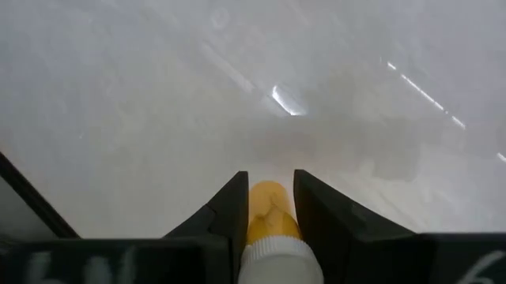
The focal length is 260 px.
Q: Current distance from fingertips to the white cap @ (276, 259) in centimetres?
A: 4.5 cm
